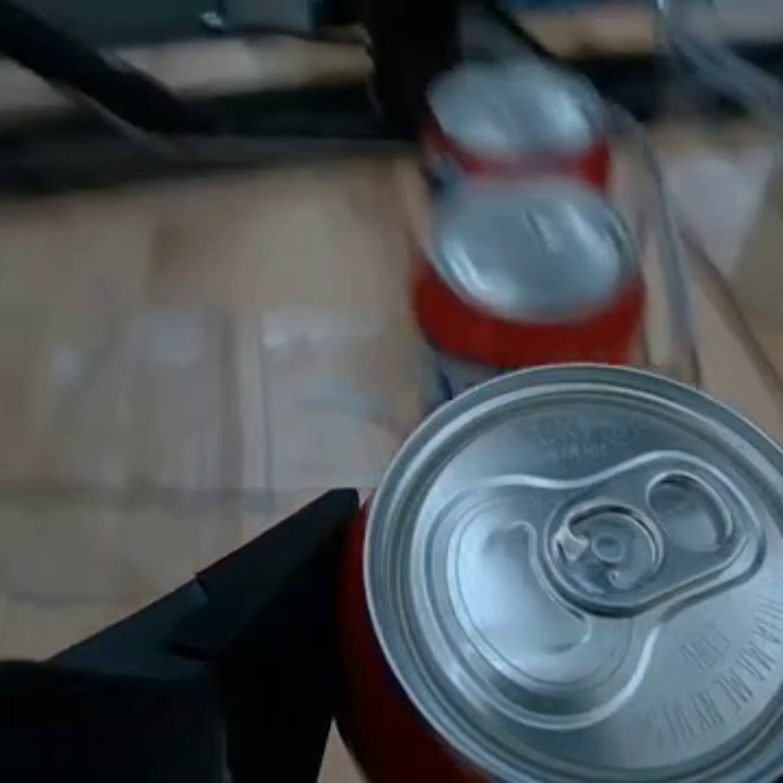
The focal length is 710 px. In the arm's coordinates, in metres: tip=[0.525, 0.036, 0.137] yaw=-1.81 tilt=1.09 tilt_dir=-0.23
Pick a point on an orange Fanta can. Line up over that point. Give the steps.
Orange Fanta can: pixel (607, 577)
Going straight down, the gripper lands at: (564, 517)
Offset right in the picture ≈ 0.003 m
Offset up in the picture ≈ -0.019 m
Picture right, in the arm's axes = (cos(yaw), sin(yaw)) = (cos(-1.81), sin(-1.81)) = (-0.237, -0.972)
Picture up, in the arm's axes = (-sin(yaw), cos(yaw)) = (0.972, -0.237)
Move = offset right · picture right + offset up · picture up = 0.003 · (-0.237, -0.972) + (-0.019) · (0.972, -0.237) = (-0.019, 0.002) m
Target = tip + move = (0.525, 0.036) + (-0.019, 0.002) = (0.506, 0.038) m
Length of the move = √((-0.019)² + 0.002²) = 0.019 m
Already lined up (within 0.02 m)? 0.019 < 0.02, so yes
